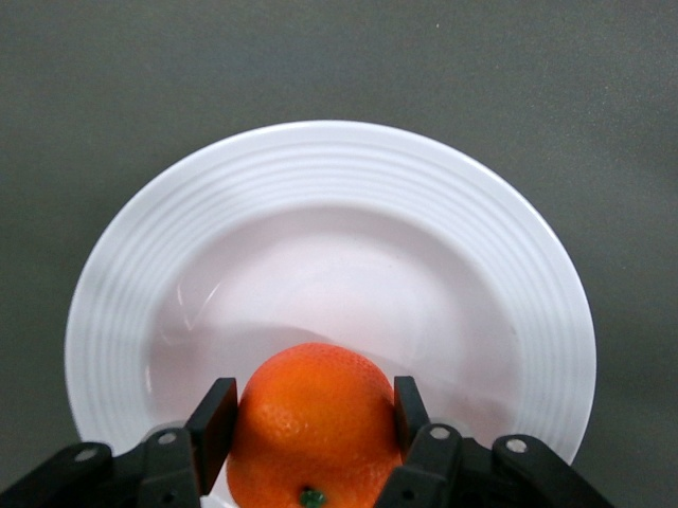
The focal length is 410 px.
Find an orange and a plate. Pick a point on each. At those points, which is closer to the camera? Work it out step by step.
Orange: pixel (316, 441), depth ≈ 13.0 cm
Plate: pixel (363, 237), depth ≈ 17.3 cm
Comparison: 13.0 < 17.3
Closer: orange
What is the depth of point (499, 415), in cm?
18.5
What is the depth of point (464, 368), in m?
0.19
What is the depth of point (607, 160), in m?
0.18
